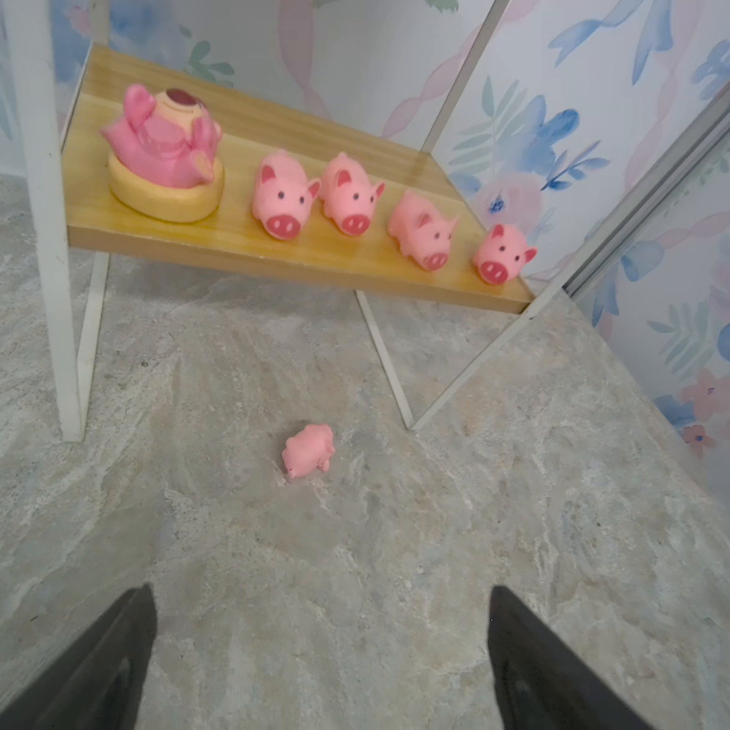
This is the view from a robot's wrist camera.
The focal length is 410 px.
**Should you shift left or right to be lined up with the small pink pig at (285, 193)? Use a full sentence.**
The side of the gripper that the small pink pig at (285, 193) is on is the left.

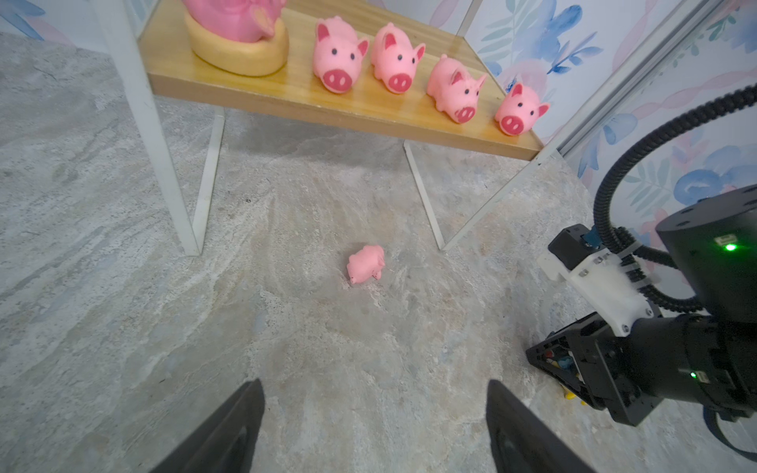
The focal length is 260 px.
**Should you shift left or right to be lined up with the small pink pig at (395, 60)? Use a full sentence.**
The side of the gripper that the small pink pig at (395, 60) is on is the right.

